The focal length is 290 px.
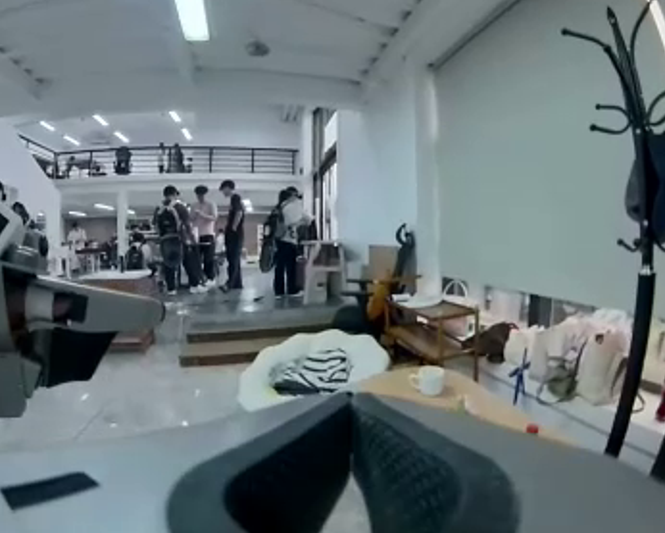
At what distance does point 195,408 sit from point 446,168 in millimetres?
2545

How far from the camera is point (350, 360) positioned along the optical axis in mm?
1713

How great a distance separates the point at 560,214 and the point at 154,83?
3.78 m

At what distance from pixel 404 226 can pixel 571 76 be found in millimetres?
1550

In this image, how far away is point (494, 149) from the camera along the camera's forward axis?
1588 millimetres

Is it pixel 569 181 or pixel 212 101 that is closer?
pixel 569 181

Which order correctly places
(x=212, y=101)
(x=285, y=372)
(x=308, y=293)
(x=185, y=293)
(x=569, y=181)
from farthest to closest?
1. (x=185, y=293)
2. (x=308, y=293)
3. (x=212, y=101)
4. (x=285, y=372)
5. (x=569, y=181)

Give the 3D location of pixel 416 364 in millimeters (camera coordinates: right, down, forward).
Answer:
(614, 739, 2048)

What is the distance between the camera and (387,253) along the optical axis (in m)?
2.75

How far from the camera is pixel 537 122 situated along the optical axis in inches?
48.91

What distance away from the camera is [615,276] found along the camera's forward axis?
919 millimetres

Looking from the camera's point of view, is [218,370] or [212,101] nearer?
[218,370]

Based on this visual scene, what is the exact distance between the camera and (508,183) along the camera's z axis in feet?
4.97

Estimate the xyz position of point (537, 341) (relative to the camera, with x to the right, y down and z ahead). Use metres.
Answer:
(0.956, 0.369, 1.153)

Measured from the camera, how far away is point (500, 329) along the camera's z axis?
4.841ft

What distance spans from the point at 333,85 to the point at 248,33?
1195 mm

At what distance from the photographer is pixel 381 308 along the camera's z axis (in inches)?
84.29

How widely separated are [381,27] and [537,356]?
9.047 feet

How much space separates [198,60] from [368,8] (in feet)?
5.89

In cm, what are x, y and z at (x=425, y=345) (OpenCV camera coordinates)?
(54.5, 47.3, 162.8)

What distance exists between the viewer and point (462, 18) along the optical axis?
4.970ft

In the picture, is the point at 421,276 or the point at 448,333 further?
the point at 421,276

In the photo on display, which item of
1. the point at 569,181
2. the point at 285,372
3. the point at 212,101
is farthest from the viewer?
the point at 212,101
